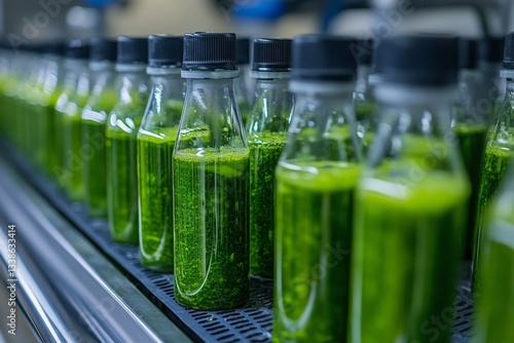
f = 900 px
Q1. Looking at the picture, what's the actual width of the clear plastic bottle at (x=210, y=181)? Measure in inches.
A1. 1.9 in wide.

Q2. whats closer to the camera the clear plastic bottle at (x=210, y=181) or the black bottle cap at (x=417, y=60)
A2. The black bottle cap is nearer.

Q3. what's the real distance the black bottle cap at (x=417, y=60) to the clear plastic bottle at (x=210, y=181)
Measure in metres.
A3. Looks like 0.188 m.

